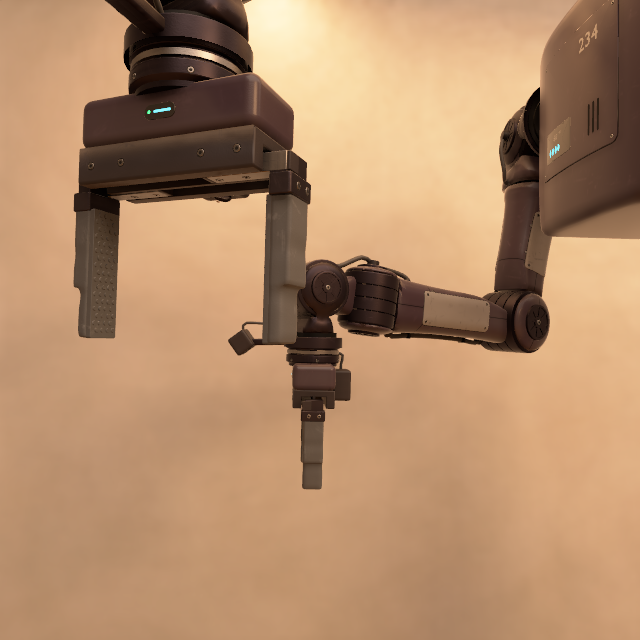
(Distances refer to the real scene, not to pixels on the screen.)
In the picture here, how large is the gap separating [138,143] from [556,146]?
56.7 centimetres

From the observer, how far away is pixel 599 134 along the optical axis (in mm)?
576

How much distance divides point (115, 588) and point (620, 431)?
1.16 meters

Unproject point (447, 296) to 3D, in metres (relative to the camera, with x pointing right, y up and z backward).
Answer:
(0.171, 0.032, -0.712)

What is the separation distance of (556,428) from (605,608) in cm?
41.3

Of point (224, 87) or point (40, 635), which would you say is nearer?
point (224, 87)

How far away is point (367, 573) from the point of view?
1154 mm

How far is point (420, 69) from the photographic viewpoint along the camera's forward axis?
1.19 m

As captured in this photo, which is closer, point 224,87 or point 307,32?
point 224,87

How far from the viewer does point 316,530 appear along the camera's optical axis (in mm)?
1151

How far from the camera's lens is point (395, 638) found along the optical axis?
3.781 ft

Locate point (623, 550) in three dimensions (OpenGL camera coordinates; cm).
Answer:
(67.7, -51.4, -118.3)

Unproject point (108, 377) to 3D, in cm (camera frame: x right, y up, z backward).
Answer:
(-45.4, -12.3, -113.8)

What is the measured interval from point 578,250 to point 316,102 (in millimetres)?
676

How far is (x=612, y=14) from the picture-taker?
0.56 metres

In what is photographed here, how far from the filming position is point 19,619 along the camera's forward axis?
3.659 feet

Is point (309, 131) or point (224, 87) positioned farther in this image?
point (309, 131)

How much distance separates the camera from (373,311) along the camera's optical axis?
0.63m

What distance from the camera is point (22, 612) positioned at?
3.661ft

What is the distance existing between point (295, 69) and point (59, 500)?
3.495 feet

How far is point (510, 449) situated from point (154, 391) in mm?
792
